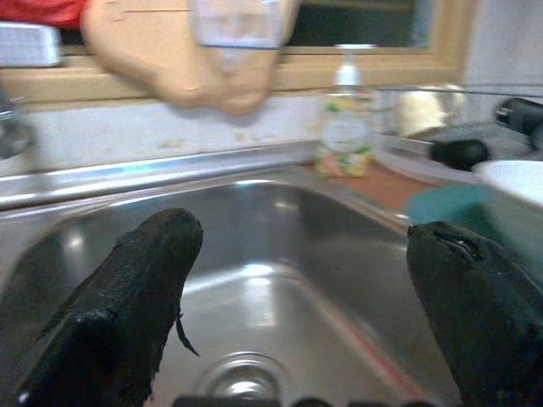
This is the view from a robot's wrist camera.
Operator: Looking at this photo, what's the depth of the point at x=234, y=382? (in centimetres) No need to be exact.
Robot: 38
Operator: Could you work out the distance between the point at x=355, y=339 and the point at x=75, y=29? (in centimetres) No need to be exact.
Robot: 54
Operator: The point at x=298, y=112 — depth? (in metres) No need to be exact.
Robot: 0.58
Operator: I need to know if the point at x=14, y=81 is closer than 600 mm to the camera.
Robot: yes
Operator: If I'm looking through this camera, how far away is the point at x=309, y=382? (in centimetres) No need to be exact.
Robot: 37
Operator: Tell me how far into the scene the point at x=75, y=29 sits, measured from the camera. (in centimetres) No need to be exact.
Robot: 45
